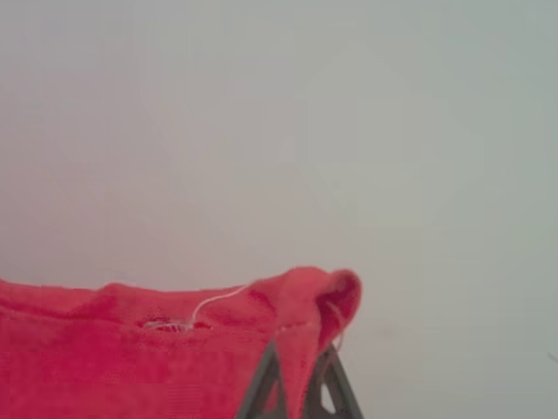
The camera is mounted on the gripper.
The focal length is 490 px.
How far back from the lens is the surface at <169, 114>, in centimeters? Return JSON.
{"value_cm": 18.8}
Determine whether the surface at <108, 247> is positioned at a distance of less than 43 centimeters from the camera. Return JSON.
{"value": true}
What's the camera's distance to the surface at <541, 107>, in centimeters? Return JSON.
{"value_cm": 14.8}
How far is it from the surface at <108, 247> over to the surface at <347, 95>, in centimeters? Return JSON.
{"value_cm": 12.9}
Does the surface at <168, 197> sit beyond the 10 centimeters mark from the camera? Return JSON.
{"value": true}
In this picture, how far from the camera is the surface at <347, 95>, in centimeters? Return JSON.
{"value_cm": 16.5}
